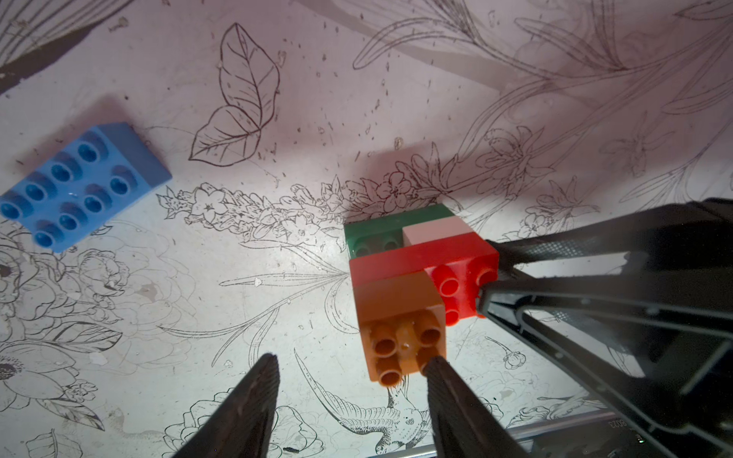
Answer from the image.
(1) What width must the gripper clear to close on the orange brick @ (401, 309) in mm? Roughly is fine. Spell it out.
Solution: Thirty-one millimetres
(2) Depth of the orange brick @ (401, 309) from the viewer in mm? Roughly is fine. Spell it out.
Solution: Ninety-three millimetres
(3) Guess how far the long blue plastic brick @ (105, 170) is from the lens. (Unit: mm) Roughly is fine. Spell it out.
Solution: One hundred seventeen millimetres
